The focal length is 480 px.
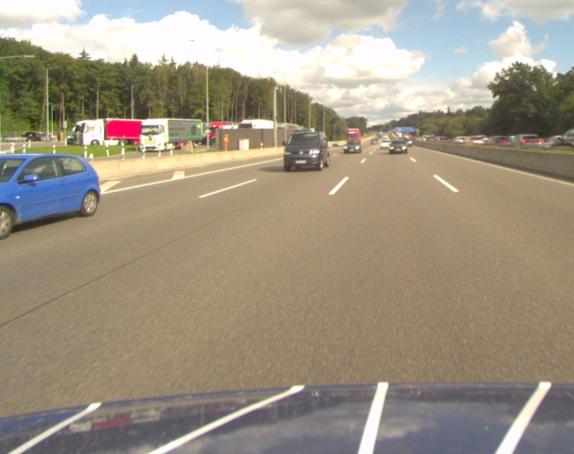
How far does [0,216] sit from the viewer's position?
30.5 feet

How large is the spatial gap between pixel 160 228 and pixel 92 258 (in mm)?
2407

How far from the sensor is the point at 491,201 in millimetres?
11225

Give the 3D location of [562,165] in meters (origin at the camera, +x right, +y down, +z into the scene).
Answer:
(10.01, -2.10, 15.67)

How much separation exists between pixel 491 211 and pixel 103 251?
24.0 feet

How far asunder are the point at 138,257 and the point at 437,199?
7423 millimetres

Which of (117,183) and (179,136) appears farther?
(179,136)

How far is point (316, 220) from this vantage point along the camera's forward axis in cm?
996

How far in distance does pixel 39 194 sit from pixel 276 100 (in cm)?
5546

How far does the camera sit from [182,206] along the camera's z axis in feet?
44.4

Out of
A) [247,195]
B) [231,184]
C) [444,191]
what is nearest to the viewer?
[444,191]

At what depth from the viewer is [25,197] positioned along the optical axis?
32.1ft

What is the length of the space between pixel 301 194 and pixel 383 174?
7106 millimetres

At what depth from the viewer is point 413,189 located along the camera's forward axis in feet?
48.1

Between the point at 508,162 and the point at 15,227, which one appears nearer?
the point at 15,227

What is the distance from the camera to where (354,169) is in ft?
81.4

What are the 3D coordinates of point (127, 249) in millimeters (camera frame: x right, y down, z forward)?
(-2416, 275, 8536)

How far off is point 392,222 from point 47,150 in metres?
57.8

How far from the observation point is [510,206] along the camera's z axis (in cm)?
1027

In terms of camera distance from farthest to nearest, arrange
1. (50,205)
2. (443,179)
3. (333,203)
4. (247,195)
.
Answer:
(443,179) > (247,195) > (333,203) > (50,205)

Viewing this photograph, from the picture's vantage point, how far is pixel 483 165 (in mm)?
23506

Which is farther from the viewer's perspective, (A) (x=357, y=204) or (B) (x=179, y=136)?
(B) (x=179, y=136)

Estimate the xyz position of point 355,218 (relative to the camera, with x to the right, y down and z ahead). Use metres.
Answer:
(1.49, -0.19, 10.02)
